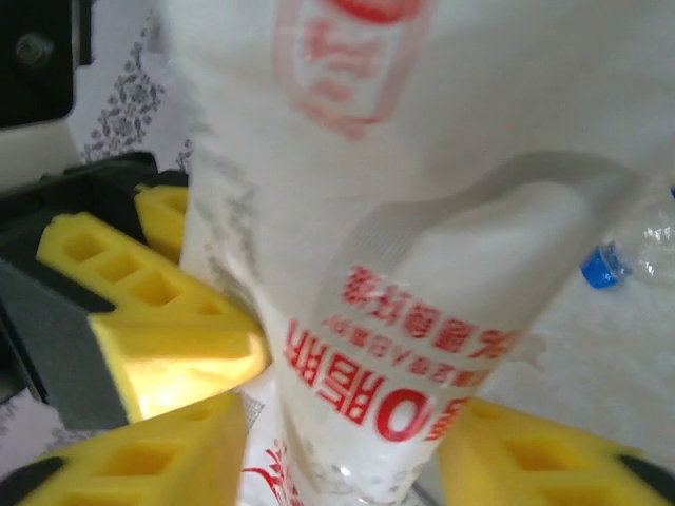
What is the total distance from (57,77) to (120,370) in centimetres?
9.1

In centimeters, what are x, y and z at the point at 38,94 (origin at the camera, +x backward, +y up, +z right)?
(-12.0, 4.8, -8.7)

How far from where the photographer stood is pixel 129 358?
9.3 centimetres

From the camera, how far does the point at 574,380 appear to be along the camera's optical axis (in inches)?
12.02

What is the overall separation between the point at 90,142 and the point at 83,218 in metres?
0.632

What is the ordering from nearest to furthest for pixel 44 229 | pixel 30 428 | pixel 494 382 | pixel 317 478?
pixel 317 478 < pixel 44 229 < pixel 494 382 < pixel 30 428

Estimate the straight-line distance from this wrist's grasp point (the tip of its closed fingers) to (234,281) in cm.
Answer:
3.9

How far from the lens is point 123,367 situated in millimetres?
94

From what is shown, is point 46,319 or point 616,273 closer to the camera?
point 46,319

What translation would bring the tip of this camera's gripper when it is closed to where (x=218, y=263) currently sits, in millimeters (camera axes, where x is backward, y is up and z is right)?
(-2, 34, -28)

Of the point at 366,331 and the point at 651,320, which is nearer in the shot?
the point at 366,331

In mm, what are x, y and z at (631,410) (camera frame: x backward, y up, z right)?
(-277, -104, 198)

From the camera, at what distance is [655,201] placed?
0.309 metres

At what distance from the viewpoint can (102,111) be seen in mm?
638

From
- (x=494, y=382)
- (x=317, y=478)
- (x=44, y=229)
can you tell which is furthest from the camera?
(x=494, y=382)

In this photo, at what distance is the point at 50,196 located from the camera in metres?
0.124

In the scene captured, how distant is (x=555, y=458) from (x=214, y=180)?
7.8cm

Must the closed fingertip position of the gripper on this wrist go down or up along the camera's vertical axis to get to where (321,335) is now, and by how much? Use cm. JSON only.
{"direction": "up", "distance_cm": 2.3}

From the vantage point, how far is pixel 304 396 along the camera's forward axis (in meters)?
0.075

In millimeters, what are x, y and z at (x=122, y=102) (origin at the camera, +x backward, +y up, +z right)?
(-653, 246, -341)

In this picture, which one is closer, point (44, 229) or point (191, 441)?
point (191, 441)

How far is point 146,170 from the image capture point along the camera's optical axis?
141mm

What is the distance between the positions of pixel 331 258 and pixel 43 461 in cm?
5.4

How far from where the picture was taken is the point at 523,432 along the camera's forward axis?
2.81 inches

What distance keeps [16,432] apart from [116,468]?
785 mm

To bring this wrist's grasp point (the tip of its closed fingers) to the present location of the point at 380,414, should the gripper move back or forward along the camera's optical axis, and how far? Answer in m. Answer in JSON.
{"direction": "back", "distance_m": 0.025}
